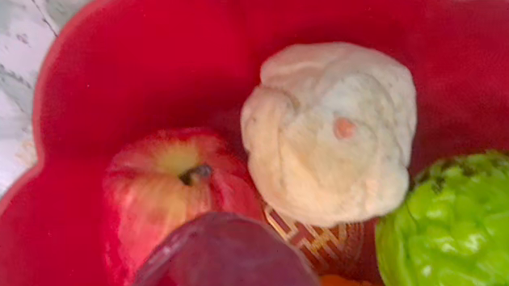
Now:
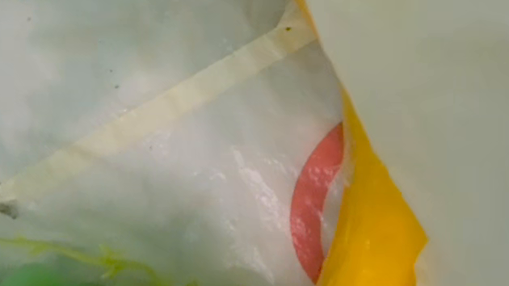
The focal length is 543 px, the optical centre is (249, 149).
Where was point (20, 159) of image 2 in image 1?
out of view
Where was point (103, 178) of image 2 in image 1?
out of view
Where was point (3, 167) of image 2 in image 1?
out of view
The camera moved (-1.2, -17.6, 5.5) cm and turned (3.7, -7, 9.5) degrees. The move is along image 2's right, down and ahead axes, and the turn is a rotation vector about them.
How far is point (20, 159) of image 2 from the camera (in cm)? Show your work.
In image 1: out of view, so can't triangulate
Depth ~ 17.1 cm
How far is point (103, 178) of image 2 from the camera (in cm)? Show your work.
In image 1: out of view, so can't triangulate
Depth ~ 17.1 cm
